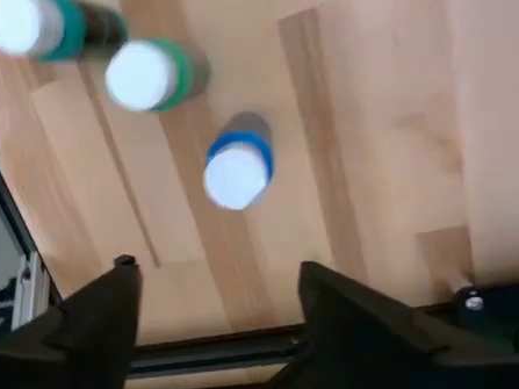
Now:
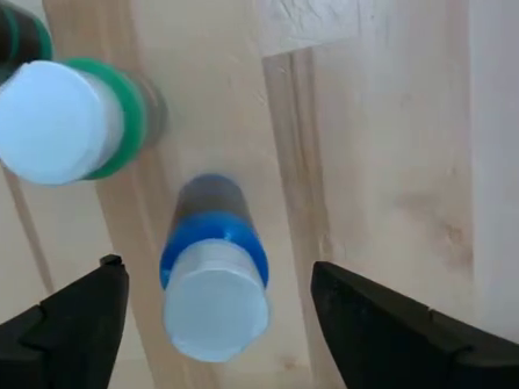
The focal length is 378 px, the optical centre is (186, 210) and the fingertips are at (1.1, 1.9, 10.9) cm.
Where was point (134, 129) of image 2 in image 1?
[183, 80]
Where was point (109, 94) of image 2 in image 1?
[168, 60]
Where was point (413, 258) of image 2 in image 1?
[412, 166]
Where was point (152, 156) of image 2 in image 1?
[203, 101]
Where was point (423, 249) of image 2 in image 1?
[419, 158]
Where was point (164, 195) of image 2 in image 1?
[212, 130]
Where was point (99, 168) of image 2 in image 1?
[162, 104]
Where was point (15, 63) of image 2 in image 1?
[112, 43]
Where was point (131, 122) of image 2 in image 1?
[182, 76]
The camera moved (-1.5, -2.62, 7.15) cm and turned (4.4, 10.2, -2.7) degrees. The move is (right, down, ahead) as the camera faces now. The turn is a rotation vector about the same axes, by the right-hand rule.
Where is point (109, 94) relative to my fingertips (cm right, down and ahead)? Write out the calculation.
In image 1: (168, 60)
Lens distortion: small
Without the rotation = (168, 60) rotated by (-4.4, -10.2, 2.7) degrees = (107, 87)
Disparity in y = 87 - 94 = -7 px, too small to triangulate
Depth ≈ 9.2 cm
Right of the camera = (x - centre x) × depth / focal length = (109 - 186) × 9.2 / 378 = -1.9 cm
Down from the camera = (y - centre y) × depth / focal length = (94 - 210) × 9.2 / 378 = -2.8 cm
Offset = (right, down, depth) - fingertips = (-1.9, -2.8, 9.2) - (1.1, 1.9, 10.9) = (-3.0, -4.7, -1.7) cm
Between the fingers? no
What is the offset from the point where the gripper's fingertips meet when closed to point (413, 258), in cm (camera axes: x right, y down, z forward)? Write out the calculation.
In image 1: (412, 166)
Lens distortion: small
Without the rotation = (412, 166) rotated by (-4.4, -10.2, 2.7) degrees = (329, 206)
Disparity in x = 329 - 413 = -84 px
Pixels from centre = 329 - 186 = 143 px
Depth = (focal length × move right - pixels from centre × move ahead) / disparity = (378 × (-1.5) - 143 × 7.15) / (-84) = (-567 - 1022.45) / (-84) = -1589.45 / (-84) = 18.9 cm
Right of the camera ≈ 11.5 cm
Down from the camera ≈ 2.4 cm
Offset = (right, down, depth) - fingertips = (11.5, 2.4, 18.9) - (1.1, 1.9, 10.9) = (10.4, 0.5, 8.0) cm
Between the fingers? no
